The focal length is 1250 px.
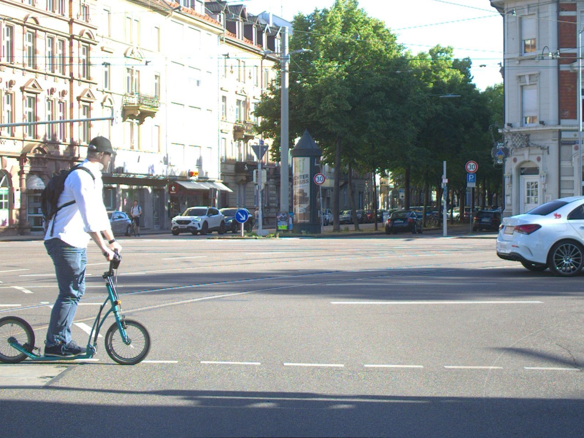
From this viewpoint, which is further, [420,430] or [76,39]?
[76,39]

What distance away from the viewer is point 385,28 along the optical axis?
70.4 meters

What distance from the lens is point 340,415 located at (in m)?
8.56

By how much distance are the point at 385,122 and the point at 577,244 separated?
46.6 m

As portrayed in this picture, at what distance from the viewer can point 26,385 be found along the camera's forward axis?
9.35 m

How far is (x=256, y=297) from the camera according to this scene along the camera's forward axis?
17.6 metres

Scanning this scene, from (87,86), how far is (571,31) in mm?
29625

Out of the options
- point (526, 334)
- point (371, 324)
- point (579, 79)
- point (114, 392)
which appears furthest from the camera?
point (579, 79)

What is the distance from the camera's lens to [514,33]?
5989cm

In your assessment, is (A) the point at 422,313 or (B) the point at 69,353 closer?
(B) the point at 69,353

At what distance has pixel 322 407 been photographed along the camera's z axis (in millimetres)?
8829

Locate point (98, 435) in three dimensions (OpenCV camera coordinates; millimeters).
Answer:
(-1195, 1329, 7730)

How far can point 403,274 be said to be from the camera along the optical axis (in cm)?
2266

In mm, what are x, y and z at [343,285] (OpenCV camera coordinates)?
(813, 1045, 19889)

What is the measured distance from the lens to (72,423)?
8087 millimetres

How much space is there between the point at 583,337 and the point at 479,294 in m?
5.30

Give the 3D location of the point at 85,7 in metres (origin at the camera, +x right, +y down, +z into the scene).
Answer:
(-12.13, -12.39, 73.53)

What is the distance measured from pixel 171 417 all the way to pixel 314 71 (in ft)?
197

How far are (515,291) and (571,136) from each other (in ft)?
130

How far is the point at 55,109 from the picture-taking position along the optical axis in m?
70.1

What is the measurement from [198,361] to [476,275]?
1233cm

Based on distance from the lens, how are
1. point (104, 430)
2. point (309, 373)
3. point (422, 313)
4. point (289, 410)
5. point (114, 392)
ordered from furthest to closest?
point (422, 313), point (309, 373), point (114, 392), point (289, 410), point (104, 430)

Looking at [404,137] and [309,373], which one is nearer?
[309,373]
